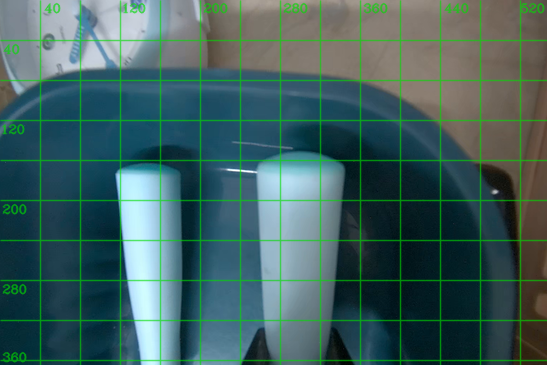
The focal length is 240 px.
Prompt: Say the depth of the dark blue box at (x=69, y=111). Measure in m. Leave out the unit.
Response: 0.078

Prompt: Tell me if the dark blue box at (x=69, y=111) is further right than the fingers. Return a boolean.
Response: false

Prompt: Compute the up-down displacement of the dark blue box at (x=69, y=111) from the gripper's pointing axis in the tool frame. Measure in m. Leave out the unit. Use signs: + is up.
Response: +0.080

